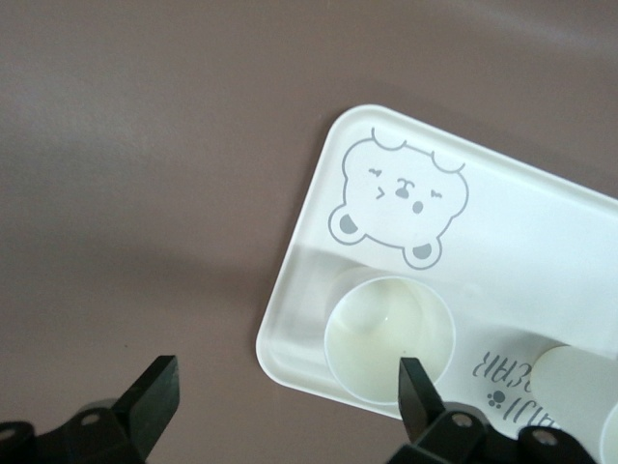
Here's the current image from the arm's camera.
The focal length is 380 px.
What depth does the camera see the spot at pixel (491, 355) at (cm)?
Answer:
It's about 30.4 centimetres away.
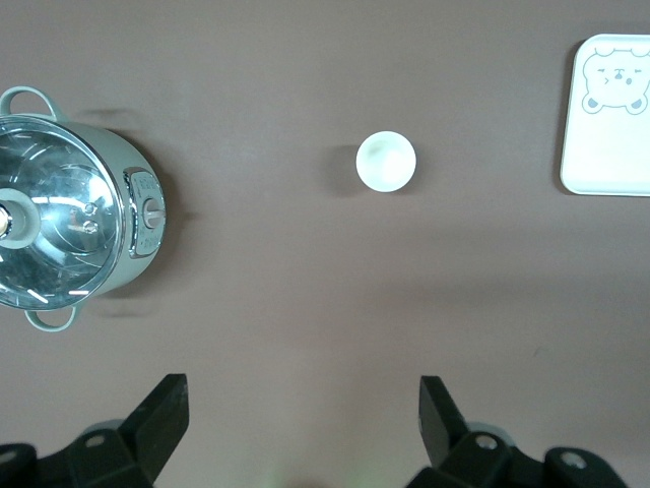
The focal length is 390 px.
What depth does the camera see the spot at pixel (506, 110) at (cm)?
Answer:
It's about 57.2 centimetres away.
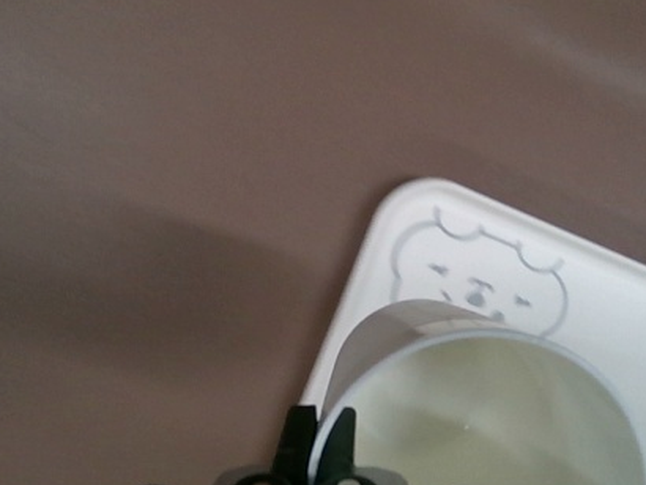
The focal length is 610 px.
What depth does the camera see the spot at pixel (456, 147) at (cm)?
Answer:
It's about 32.0 centimetres away.
